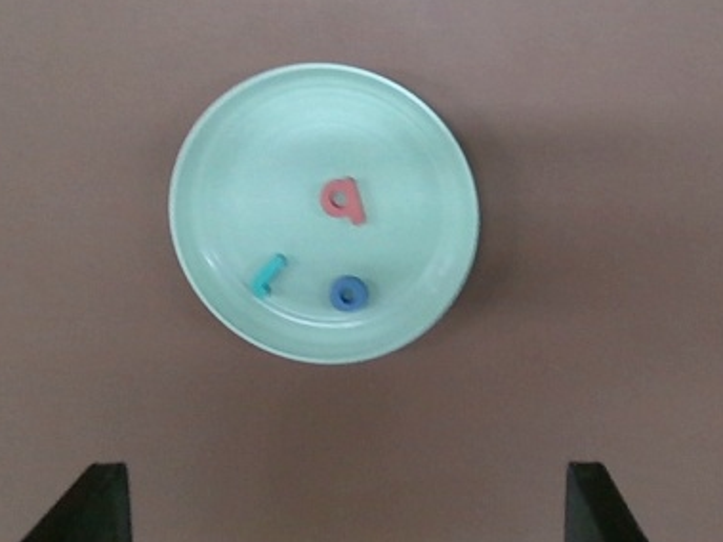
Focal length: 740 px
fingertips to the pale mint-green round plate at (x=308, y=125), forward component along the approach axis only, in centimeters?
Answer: 32.6
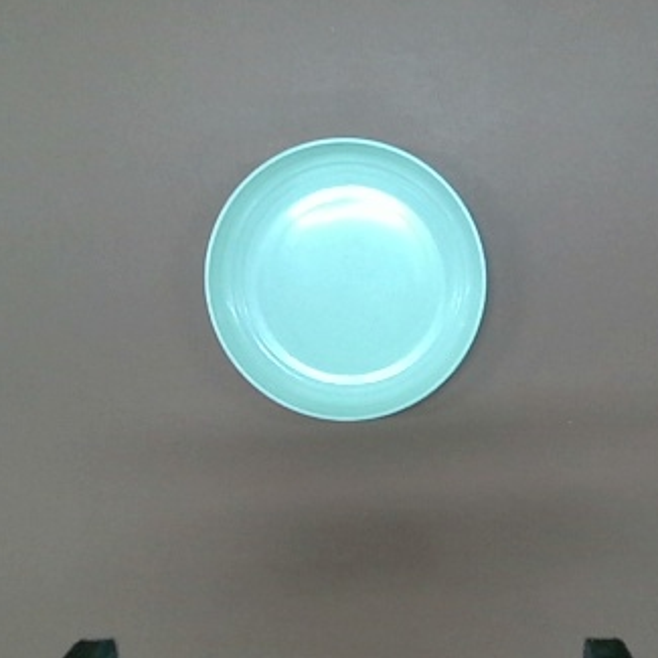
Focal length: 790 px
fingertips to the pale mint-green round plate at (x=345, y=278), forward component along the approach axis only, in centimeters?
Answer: 41.6
